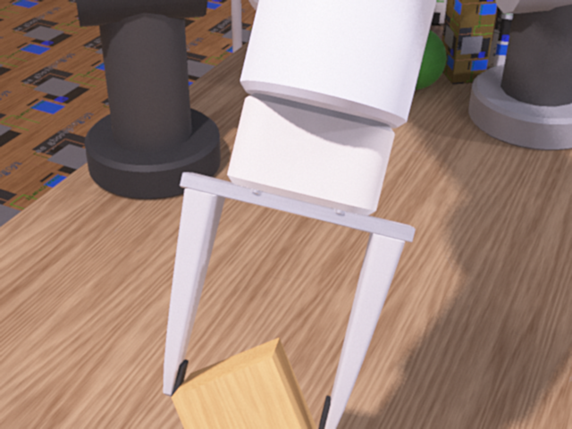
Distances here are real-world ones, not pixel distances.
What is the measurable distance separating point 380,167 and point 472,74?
2.044ft

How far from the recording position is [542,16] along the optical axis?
2.473 ft

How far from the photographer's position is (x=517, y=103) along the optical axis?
804 millimetres

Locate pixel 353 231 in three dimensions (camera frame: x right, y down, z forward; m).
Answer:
(0.056, 0.014, 0.688)

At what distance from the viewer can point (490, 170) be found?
0.769m

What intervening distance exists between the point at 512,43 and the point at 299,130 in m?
0.533

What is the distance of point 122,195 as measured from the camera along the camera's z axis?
721 millimetres

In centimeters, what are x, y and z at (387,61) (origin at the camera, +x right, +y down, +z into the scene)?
(3.8, -5.7, 30.6)

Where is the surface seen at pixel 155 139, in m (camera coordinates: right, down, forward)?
(-0.113, -0.065, 0.715)

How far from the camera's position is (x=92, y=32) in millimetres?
2977

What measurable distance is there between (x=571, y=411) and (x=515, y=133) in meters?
0.336

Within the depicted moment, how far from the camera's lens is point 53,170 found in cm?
221.4

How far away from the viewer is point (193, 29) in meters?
3.006

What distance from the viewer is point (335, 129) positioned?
0.322 metres

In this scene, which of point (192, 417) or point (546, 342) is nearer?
point (192, 417)

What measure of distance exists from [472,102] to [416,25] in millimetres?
544

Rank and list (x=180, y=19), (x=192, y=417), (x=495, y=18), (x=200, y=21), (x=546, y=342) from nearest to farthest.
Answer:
(x=192, y=417)
(x=546, y=342)
(x=180, y=19)
(x=495, y=18)
(x=200, y=21)

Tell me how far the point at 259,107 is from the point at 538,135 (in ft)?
1.726

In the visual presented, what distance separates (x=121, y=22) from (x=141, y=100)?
0.069 metres

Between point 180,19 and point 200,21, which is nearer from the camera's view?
point 180,19

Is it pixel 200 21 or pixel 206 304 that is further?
pixel 200 21

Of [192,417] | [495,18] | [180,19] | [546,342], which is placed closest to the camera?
[192,417]

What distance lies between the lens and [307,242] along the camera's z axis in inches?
26.56
